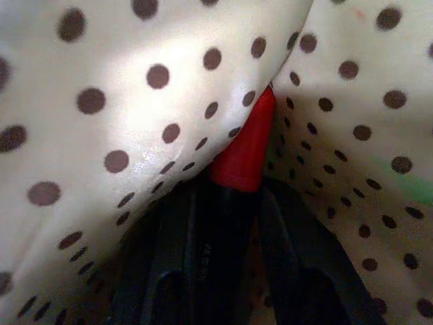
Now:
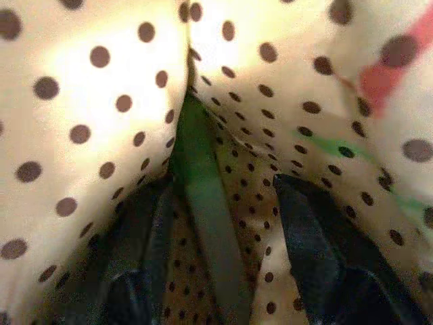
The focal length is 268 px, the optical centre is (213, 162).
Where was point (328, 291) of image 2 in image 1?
on the gripper
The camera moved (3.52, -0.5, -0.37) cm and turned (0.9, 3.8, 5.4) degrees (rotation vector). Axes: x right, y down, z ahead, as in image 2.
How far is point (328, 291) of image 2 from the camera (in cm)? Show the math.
Match in image 1: it moves with the camera, so can't triangulate
Depth by eye ≈ 6.5 cm
